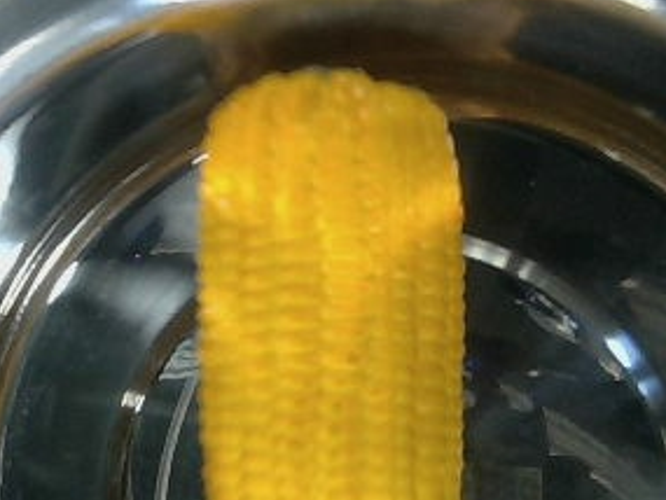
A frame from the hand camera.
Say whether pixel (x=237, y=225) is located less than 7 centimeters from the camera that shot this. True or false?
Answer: false
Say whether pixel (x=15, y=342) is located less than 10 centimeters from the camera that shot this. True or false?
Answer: false
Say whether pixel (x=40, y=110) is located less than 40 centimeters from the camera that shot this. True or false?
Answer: true
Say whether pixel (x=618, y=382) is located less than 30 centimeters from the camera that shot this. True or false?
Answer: true
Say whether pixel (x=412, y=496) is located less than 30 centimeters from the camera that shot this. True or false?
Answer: true
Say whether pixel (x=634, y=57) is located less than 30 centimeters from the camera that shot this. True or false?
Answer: true
